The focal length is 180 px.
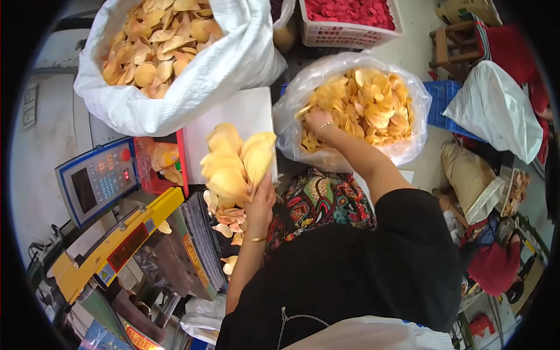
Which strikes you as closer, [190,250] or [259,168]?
[259,168]

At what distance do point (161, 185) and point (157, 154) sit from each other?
12.8 centimetres

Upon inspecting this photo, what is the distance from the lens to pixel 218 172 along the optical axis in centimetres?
27.9

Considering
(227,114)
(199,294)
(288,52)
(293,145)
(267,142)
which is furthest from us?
(288,52)

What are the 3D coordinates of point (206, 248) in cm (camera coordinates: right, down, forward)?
(-29.7, 26.3, 59.5)

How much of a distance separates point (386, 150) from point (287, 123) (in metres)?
0.34

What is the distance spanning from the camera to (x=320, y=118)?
51.2 centimetres

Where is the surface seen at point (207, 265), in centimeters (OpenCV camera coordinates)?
(-30.7, 34.7, 61.0)

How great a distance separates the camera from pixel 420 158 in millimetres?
1309

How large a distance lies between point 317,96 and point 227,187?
1.361ft

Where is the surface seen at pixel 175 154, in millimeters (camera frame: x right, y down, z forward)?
(-343, -76, 483)

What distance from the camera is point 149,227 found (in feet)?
0.70

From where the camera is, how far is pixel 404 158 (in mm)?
493

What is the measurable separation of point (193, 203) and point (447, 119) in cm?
134.7

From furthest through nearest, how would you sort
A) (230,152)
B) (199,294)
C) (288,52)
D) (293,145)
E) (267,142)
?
(288,52)
(199,294)
(293,145)
(267,142)
(230,152)

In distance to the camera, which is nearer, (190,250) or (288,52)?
(190,250)

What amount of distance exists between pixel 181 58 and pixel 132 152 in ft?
1.30

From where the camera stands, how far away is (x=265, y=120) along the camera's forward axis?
469 millimetres

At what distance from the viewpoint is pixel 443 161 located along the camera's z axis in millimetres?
1105

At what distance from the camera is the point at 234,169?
0.30m

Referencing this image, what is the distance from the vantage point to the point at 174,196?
0.937 feet

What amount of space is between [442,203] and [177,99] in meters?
1.71
